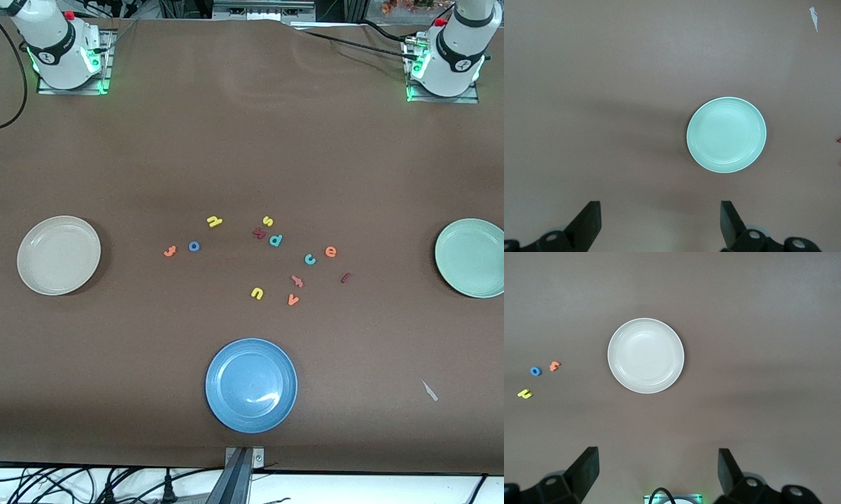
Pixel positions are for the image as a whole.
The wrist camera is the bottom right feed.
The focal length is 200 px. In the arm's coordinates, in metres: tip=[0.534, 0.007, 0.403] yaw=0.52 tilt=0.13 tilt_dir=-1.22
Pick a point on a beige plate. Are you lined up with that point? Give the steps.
Beige plate: pixel (646, 355)
Where the gripper would land: (671, 365)
Gap right in the image ≈ -0.066 m
Gap up in the image ≈ 0.028 m
Image right, in the arm's axes = (cos(yaw), sin(yaw)) = (cos(0.52), sin(0.52)) = (0.868, 0.497)
Image up, in the arm's axes = (-sin(yaw), cos(yaw)) = (-0.497, 0.868)
Move = gap right × image right + gap up × image up = -0.066 × (0.868, 0.497) + 0.028 × (-0.497, 0.868) = (-0.071, -0.008) m
New position = tip + move = (0.534, 0.007) + (-0.071, -0.008) = (0.463, -0.001) m
Distance to move = √((-0.071)² + (-0.008)²) = 0.071 m
Lined up (within 0.02 m)? 0.071 ≥ 0.02, so no
